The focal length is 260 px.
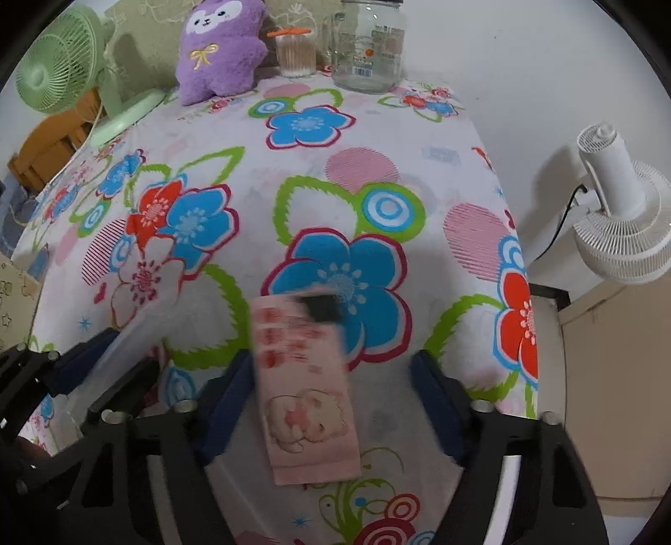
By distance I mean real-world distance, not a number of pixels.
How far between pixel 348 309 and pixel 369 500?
0.329 feet

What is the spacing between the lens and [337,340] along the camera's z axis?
0.379 ft

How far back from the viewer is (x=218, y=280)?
141 millimetres

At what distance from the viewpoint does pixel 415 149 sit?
19.6 centimetres

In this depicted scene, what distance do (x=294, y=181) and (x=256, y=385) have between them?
5.46 inches

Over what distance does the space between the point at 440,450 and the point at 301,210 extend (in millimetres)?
162

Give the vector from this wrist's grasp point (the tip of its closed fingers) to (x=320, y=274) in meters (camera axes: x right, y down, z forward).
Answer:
(-0.008, -0.044, 0.013)

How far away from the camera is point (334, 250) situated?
14.9 cm

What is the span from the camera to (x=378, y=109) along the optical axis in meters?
0.229

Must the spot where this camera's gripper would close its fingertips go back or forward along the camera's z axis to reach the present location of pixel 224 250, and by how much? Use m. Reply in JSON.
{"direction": "forward", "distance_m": 0.021}

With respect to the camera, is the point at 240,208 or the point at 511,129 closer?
the point at 240,208

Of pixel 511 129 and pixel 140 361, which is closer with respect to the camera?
pixel 140 361

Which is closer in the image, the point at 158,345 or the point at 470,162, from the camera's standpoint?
the point at 158,345

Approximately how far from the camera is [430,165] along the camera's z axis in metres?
0.186

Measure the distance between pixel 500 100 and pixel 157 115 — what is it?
0.587 m

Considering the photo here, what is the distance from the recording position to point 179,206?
0.557ft

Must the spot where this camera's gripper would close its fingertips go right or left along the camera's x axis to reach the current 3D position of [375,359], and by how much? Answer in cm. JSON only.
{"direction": "right", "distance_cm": 2.0}

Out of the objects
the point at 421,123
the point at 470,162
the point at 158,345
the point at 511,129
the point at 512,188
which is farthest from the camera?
the point at 512,188

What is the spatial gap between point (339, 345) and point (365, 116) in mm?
229

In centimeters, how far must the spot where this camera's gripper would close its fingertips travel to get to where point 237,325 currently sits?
5.5

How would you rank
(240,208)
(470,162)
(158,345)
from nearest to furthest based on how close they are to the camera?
(158,345), (240,208), (470,162)

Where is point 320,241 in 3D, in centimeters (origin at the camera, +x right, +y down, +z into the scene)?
(-0.8, -2.7, 15.2)

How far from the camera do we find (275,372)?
0.108 meters

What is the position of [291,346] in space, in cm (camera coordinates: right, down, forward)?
(-1.9, 2.7, 11.3)

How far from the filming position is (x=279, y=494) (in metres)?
0.093

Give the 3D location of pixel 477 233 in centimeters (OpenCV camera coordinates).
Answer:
(9.9, -3.7, 15.7)

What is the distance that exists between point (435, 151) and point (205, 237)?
0.202 metres
